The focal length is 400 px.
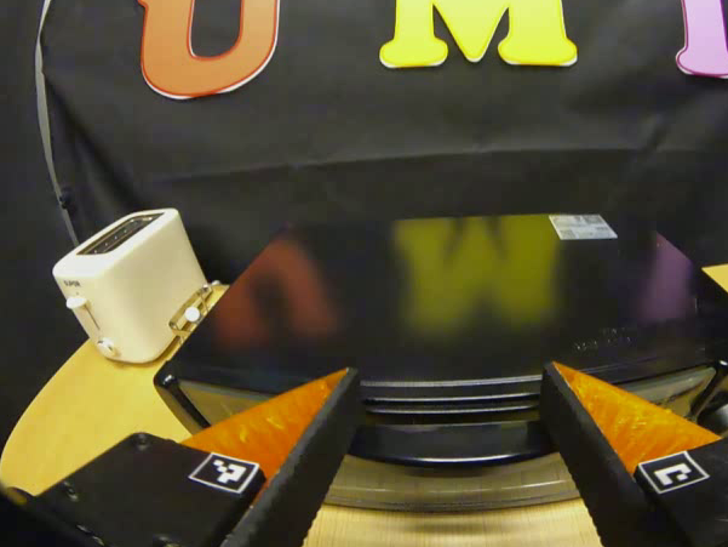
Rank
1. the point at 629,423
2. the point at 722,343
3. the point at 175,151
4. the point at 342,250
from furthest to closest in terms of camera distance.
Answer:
the point at 175,151, the point at 342,250, the point at 722,343, the point at 629,423

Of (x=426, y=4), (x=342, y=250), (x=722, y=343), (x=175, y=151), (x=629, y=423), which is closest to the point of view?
(x=629, y=423)

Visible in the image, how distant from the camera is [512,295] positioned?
0.196 metres

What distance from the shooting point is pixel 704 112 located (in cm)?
42.3

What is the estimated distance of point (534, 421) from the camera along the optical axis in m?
0.140

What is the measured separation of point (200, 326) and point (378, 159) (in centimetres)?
46.3

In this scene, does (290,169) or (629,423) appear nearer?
(629,423)

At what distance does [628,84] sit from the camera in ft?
1.490

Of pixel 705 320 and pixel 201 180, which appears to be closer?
pixel 705 320

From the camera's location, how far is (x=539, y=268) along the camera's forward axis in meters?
0.215

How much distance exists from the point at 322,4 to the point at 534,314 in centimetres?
60.6

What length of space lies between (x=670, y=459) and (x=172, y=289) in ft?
1.813

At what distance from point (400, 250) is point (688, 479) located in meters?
0.228

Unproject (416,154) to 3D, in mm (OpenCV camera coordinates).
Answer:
(78, -212, 581)

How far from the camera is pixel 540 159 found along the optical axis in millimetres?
546

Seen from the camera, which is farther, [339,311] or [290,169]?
[290,169]

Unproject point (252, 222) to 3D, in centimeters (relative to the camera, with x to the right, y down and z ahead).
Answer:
(-19.5, -9.2, 64.6)

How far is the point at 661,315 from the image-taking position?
0.503 feet

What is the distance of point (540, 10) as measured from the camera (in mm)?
431

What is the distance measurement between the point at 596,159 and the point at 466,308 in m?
0.519

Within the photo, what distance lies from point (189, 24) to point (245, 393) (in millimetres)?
674

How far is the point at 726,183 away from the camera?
467mm

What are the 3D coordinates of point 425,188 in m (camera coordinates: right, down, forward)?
(0.097, -0.154, 0.601)
